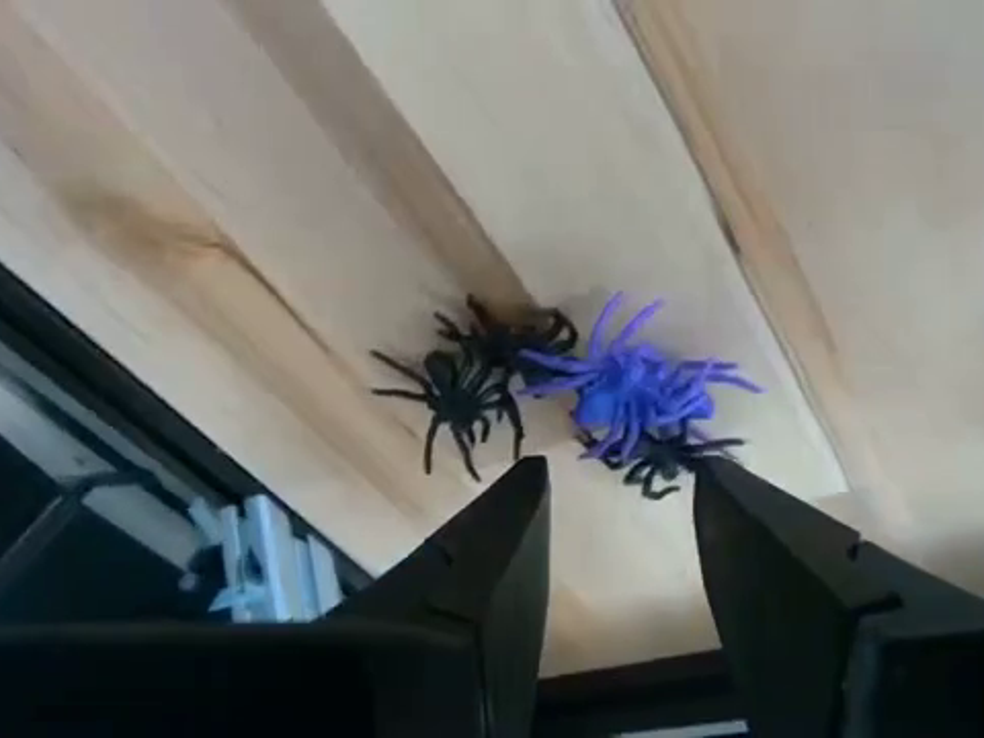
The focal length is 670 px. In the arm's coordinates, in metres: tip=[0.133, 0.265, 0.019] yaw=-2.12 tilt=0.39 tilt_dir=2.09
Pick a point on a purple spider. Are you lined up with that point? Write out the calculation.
Purple spider: pixel (640, 390)
Going straight down, the gripper lands at: (646, 401)
Offset right in the image: about -0.001 m
Offset up in the image: about 0.002 m
Image right, in the arm's axes = (cos(yaw), sin(yaw)) = (cos(-2.12), sin(-2.12)) = (-0.522, -0.853)
Image up, in the arm's axes = (-sin(yaw), cos(yaw)) = (0.853, -0.522)
Move = offset right * image right + offset up * image up = -0.001 * (-0.522, -0.853) + 0.002 * (0.853, -0.522) = (0.002, 0.000) m
New position = tip + move = (0.133, 0.265) + (0.002, 0.000) = (0.135, 0.265) m
Distance to move = sqrt(0.002^2 + 0.000^2) = 0.002 m
Lined up (within 0.02 m)? 0.002 < 0.02, so yes
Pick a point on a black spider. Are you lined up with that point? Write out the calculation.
Black spider: pixel (458, 396)
Going straight down, the gripper lands at: (646, 401)
Offset right in the image: about -0.038 m
Offset up in the image: about -0.008 m
Image right, in the arm's axes = (cos(yaw), sin(yaw)) = (cos(-2.12), sin(-2.12)) = (-0.522, -0.853)
Image up, in the arm's axes = (-sin(yaw), cos(yaw)) = (0.853, -0.522)
Move = offset right * image right + offset up * image up = -0.038 * (-0.522, -0.853) + (-0.008) * (0.853, -0.522) = (0.013, 0.037) m
New position = tip + move = (0.133, 0.265) + (0.013, 0.037) = (0.146, 0.302) m
Distance to move = sqrt(0.013^2 + 0.037^2) = 0.039 m
Lined up (within 0.02 m)? 0.039 >= 0.02, so no
